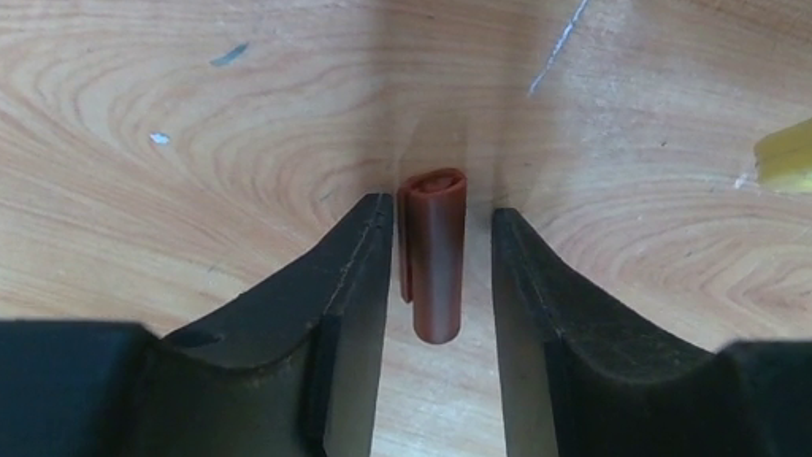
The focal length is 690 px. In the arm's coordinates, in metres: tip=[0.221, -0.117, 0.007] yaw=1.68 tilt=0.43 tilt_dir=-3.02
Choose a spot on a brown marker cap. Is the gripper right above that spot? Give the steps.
Brown marker cap: pixel (432, 194)
Going straight down, the gripper lands at: (438, 219)
Error right in the picture: about -0.002 m
Error up in the picture: about 0.011 m
Picture right, in the arm's axes = (cos(yaw), sin(yaw)) = (cos(1.68), sin(1.68)) = (-0.109, 0.994)
Picture up, in the arm's axes = (-sin(yaw), cos(yaw)) = (-0.994, -0.109)
Move = error right * picture right + error up * picture up = -0.002 * (-0.109, 0.994) + 0.011 * (-0.994, -0.109) = (-0.011, -0.003) m
Target = tip + move = (0.221, -0.117) + (-0.011, -0.003) = (0.210, -0.120) m
Length of the move = sqrt((-0.011)^2 + (-0.003)^2) = 0.011 m
Lined up (within 0.02 m)? 0.011 < 0.02, so yes
